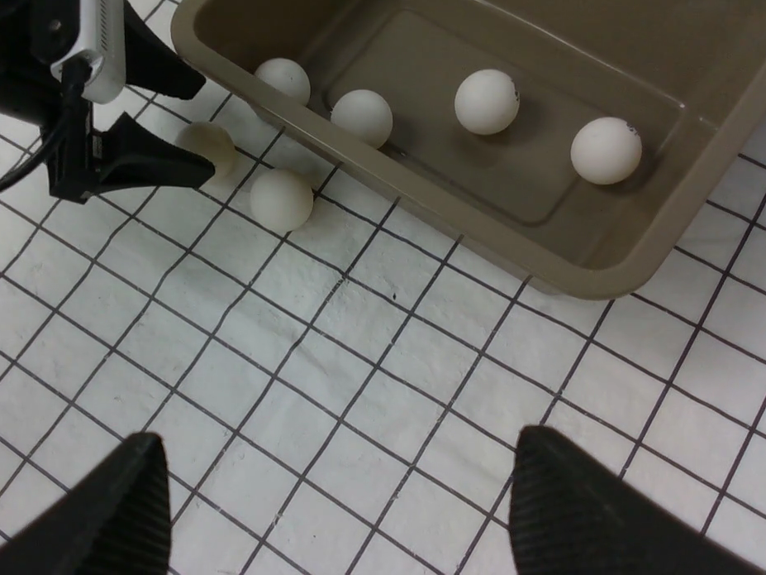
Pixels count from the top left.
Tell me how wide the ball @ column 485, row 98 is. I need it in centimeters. That'd be about 3.9 cm.
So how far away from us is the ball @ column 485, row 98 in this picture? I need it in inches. Depth: 18.4 in.
